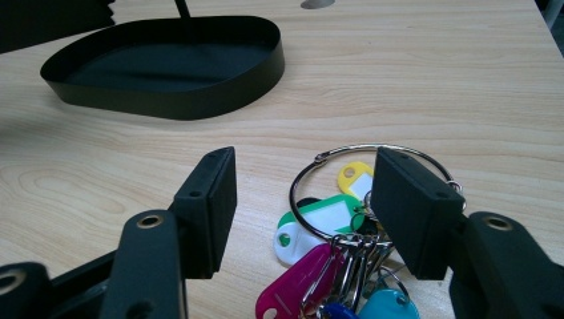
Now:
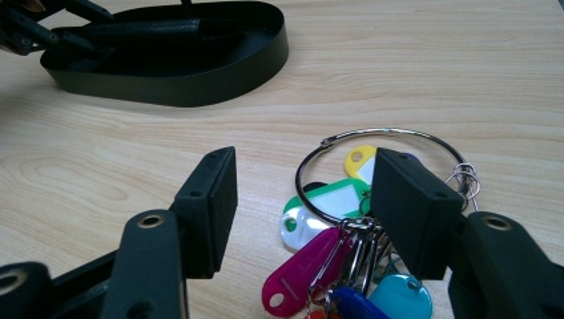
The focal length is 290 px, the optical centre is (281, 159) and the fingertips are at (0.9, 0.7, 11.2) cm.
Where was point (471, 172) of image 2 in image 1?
[458, 189]
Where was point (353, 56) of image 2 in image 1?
[347, 71]
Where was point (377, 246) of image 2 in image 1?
[366, 262]
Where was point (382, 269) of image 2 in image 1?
[372, 284]
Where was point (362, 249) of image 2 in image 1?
[353, 265]
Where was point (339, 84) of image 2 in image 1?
[334, 99]
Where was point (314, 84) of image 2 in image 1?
[309, 99]
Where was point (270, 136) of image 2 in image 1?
[266, 150]
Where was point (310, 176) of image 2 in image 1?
[303, 191]
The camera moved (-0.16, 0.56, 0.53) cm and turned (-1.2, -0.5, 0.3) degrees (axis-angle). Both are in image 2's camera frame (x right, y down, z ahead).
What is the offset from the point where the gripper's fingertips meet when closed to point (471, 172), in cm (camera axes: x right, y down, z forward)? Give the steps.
Match in image 1: (458, 189)
Lens distortion: small
Corrected for the turn = (458, 189) rotated by (1.2, 0.5, -0.3) degrees = (461, 182)
Disparity in x = 461 - 471 = -10 px
Pixels from centre = 461 - 281 = 180 px
Depth = (focal length × move right - pixels from centre × move ahead) / disparity = (290 × (-0.16) - 180 × 0.53) / (-10) = (-46.4 - 95.4) / (-10) = -141.8 / (-10) = 14.2 cm
Right of the camera = (x - centre x) × depth / focal length = (471 - 281) × 14.2 / 290 = 9.3 cm
Down from the camera = (y - centre y) × depth / focal length = (172 - 159) × 14.2 / 290 = 0.6 cm
Offset = (right, down, depth) - fingertips = (9.3, 0.6, 14.2) - (0.9, 0.7, 11.2) = (8.4, -0.1, 3.0) cm
Between the fingers? no
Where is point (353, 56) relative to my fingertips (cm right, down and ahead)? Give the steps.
Match in image 1: (347, 71)
Lens distortion: small
Corrected for the turn = (347, 71) rotated by (1.2, 0.5, -0.3) degrees = (350, 64)
Disparity in y = 64 - 56 = 8 px, too small to triangulate
Depth ≈ 26.3 cm
Right of the camera = (x - centre x) × depth / focal length = (353 - 281) × 26.3 / 290 = 6.5 cm
Down from the camera = (y - centre y) × depth / focal length = (56 - 159) × 26.3 / 290 = -9.3 cm
Offset = (right, down, depth) - fingertips = (6.5, -9.3, 26.3) - (0.9, 0.7, 11.2) = (5.6, -10.0, 15.1) cm
Between the fingers? no
